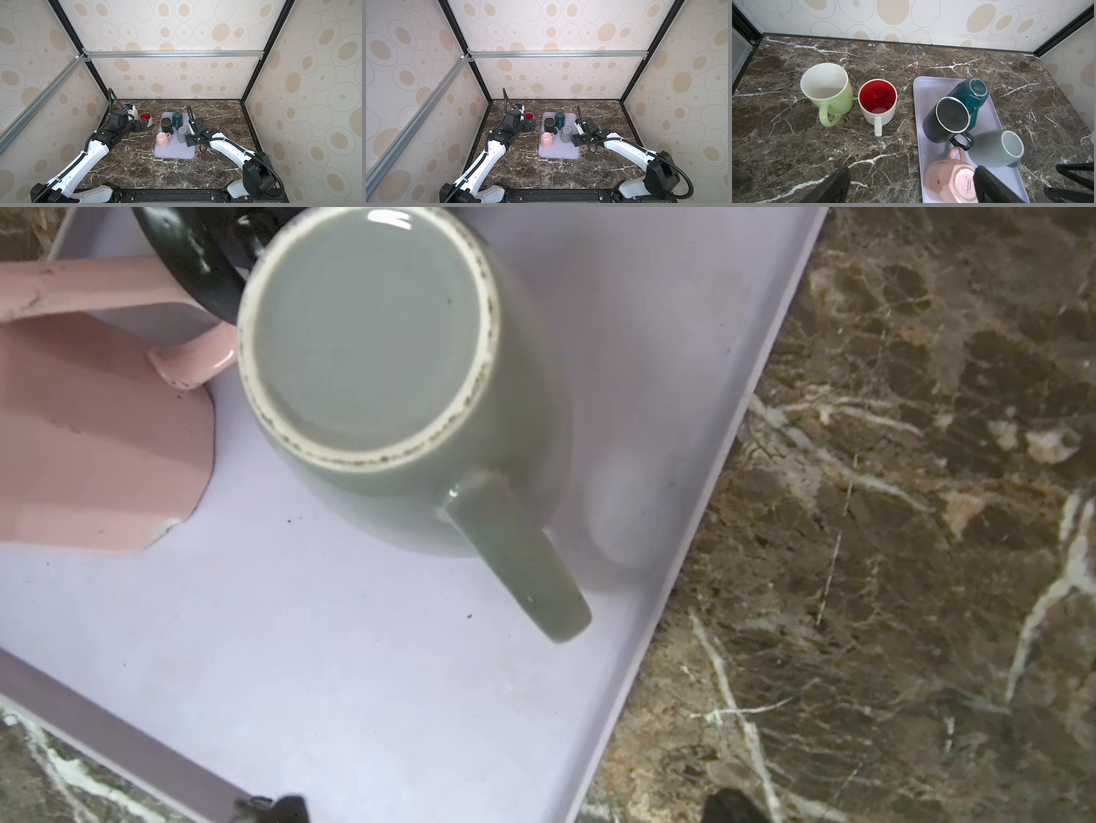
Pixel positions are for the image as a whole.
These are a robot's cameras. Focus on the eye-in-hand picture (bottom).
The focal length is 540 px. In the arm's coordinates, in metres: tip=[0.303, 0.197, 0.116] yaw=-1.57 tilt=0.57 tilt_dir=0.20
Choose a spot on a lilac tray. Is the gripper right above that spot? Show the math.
Lilac tray: pixel (407, 705)
Where the gripper would land: (541, 692)
Error right in the picture ≈ -0.049 m
Error up in the picture ≈ -0.005 m
Picture right, in the arm's axes = (cos(yaw), sin(yaw)) = (cos(-1.57), sin(-1.57)) = (0.001, -1.000)
Picture up, in the arm's axes = (-sin(yaw), cos(yaw)) = (1.000, 0.001)
Move = error right × picture right + error up × picture up = -0.049 × (0.001, -1.000) + (-0.005) × (1.000, 0.001) = (-0.005, 0.049) m
New position = tip + move = (0.303, 0.197) + (-0.005, 0.049) = (0.298, 0.246) m
Length of the move = √((-0.005)² + 0.049²) = 0.049 m
Lined up (within 0.02 m)? 0.049 ≥ 0.02, so no
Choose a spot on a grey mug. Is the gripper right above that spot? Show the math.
Grey mug: pixel (392, 373)
Where the gripper would land: (541, 692)
Error right in the picture ≈ -0.021 m
Error up in the picture ≈ 0.076 m
Picture right, in the arm's axes = (cos(yaw), sin(yaw)) = (cos(-1.57), sin(-1.57)) = (0.001, -1.000)
Picture up, in the arm's axes = (-sin(yaw), cos(yaw)) = (1.000, 0.001)
Move = error right × picture right + error up × picture up = -0.021 × (0.001, -1.000) + 0.076 × (1.000, 0.001) = (0.076, 0.021) m
New position = tip + move = (0.303, 0.197) + (0.076, 0.021) = (0.379, 0.218) m
Length of the move = √(0.076² + 0.021²) = 0.079 m
Lined up (within 0.02 m)? 0.079 ≥ 0.02, so no
